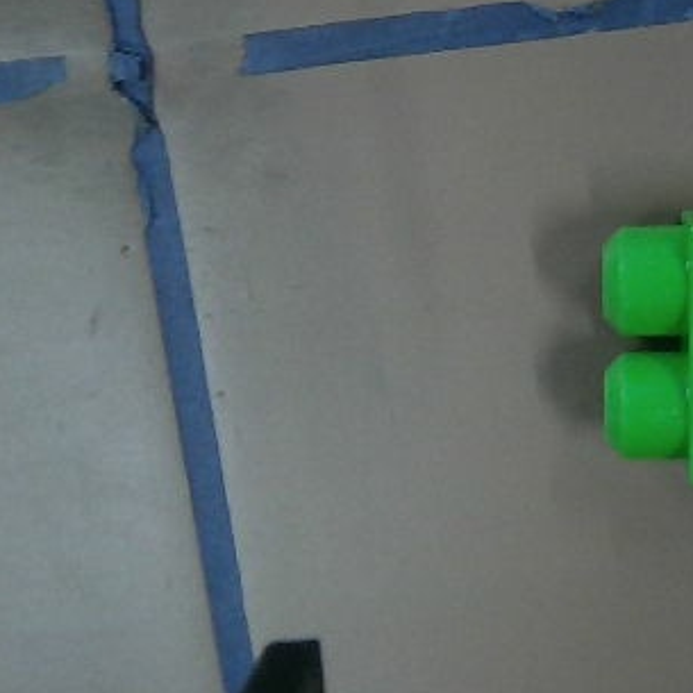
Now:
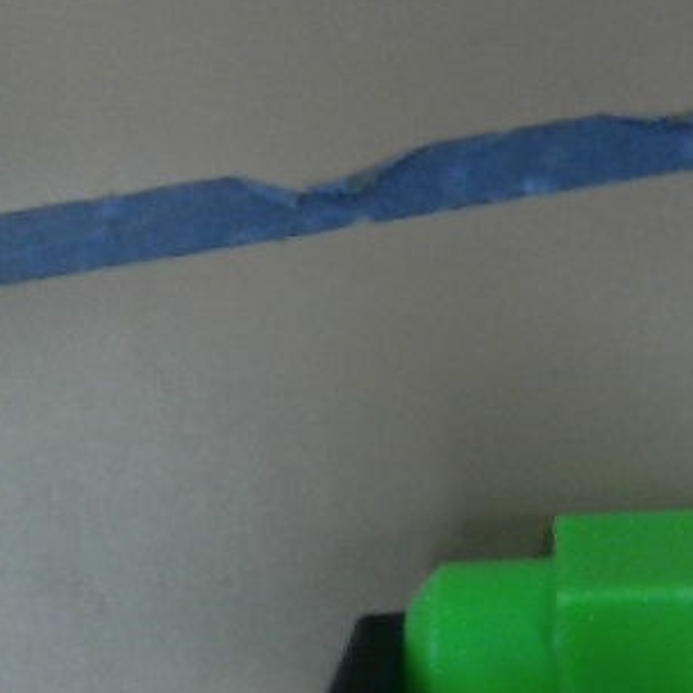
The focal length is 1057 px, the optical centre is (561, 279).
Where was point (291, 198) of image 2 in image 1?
[554, 15]
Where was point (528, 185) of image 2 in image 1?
[689, 14]
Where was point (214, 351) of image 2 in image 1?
[504, 102]
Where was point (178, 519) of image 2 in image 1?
[477, 198]
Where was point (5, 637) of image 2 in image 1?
[376, 260]
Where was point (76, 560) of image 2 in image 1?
[419, 218]
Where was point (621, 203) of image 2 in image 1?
out of view
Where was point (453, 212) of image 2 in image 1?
[645, 28]
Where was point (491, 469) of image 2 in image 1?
[656, 180]
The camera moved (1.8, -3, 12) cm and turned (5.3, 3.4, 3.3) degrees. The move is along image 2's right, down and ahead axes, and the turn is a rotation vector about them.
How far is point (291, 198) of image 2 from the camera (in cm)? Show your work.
Match in image 1: (554, 15)
Lens distortion: small
Corrected for the turn = (554, 15) rotated by (-5.3, -3.4, -3.3) degrees = (480, 119)
Disparity in x = 480 - 291 = 189 px
Pixels from centre = 480 - 561 = -81 px
Depth = (focal length * move right - pixels from centre * move ahead) / disparity = (1057 * 1.8 - (-81) * 12) / 189 = (1902.6 - (-972)) / 189 = 2874.6 / 189 = 15.2 cm
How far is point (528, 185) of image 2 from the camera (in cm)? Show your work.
Match in image 1: (689, 14)
Lens distortion: small
Corrected for the turn = (689, 14) rotated by (-5.3, -3.4, -3.3) degrees = (612, 112)
Disparity in x = 612 - 528 = 84 px
Pixels from centre = 612 - 561 = 51 px
Depth = (focal length * move right - pixels from centre * move ahead) / disparity = (1057 * 1.8 - 51 * 12) / 84 = (1902.6 - 612) / 84 = 1290.6 / 84 = 15.4 cm
